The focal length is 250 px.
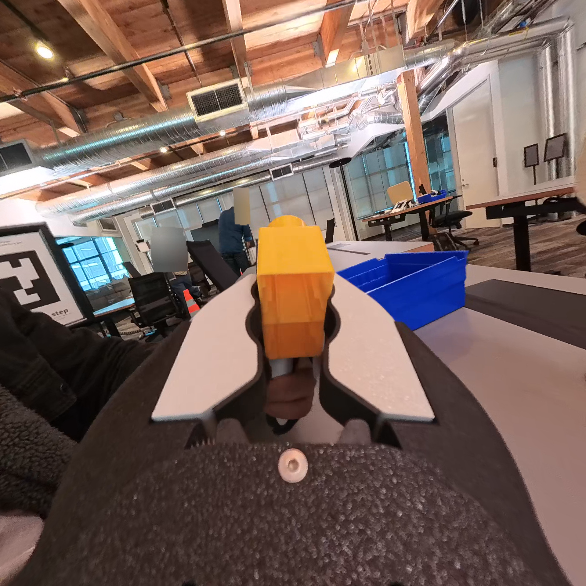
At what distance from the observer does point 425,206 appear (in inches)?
118.20

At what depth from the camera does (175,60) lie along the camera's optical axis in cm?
306.6

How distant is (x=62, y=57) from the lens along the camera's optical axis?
2622 millimetres

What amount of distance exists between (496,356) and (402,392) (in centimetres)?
33.5

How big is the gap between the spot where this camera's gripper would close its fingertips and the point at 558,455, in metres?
0.246

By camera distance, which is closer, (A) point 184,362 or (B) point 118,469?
(B) point 118,469

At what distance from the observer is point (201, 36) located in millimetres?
2880

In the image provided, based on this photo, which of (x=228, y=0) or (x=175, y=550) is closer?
(x=175, y=550)

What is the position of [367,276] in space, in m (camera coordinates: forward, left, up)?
(0.606, -0.185, 0.042)

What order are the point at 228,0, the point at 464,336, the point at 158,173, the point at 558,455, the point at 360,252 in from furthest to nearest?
the point at 158,173, the point at 228,0, the point at 360,252, the point at 464,336, the point at 558,455

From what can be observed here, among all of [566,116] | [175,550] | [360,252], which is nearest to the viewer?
[175,550]

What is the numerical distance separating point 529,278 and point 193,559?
26.40 inches

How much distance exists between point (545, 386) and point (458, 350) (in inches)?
3.88

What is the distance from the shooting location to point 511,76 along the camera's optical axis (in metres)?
3.756

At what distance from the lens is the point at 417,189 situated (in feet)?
13.848

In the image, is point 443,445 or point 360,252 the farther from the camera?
point 360,252

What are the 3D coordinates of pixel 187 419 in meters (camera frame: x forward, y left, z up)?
(0.062, 0.026, -0.032)

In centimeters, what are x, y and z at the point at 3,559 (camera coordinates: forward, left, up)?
(21.0, 24.8, -22.8)

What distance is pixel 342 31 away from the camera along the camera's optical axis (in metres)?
3.032

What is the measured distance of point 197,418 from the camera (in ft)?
0.203

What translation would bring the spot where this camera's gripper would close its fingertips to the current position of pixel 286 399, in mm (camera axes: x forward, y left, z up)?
(63, 5, -98)

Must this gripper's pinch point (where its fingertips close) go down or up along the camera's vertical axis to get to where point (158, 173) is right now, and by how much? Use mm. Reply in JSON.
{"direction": "up", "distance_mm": 2340}

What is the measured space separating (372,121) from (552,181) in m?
4.062

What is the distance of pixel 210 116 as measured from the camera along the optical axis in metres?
3.023

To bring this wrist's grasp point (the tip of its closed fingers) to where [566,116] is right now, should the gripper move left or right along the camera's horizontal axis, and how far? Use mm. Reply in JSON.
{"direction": "right", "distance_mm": 3897}

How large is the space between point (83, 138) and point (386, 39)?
170.02 inches

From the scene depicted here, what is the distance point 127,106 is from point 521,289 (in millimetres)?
4872
